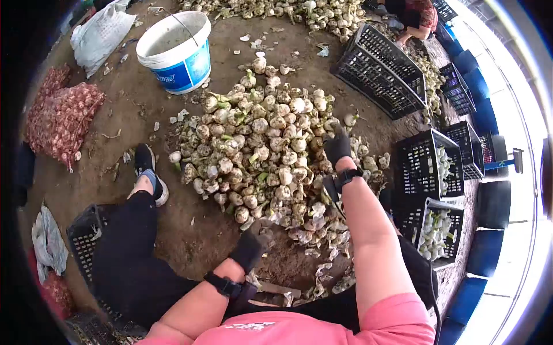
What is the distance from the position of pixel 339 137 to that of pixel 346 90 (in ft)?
1.382

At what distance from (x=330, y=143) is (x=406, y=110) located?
1.961 feet

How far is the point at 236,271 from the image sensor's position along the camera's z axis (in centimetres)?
29.3

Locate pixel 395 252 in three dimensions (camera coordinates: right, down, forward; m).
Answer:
(0.189, 0.127, 0.240)

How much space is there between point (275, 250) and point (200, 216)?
0.286 metres

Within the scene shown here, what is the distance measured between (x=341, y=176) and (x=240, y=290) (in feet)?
1.099

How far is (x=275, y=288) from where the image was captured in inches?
22.09

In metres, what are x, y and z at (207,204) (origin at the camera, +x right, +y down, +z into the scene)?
(-0.261, 0.087, 0.553)

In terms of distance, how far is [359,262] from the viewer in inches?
11.00

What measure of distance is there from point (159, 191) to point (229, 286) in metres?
0.398

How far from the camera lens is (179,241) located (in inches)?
20.17

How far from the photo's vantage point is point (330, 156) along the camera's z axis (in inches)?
17.67

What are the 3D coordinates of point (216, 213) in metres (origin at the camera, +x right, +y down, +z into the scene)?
(-0.231, 0.120, 0.562)

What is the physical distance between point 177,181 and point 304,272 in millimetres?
568

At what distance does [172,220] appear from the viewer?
51.6 cm

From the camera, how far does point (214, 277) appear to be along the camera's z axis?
278 mm

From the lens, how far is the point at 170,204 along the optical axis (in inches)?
20.33

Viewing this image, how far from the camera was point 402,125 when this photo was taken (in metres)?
0.780
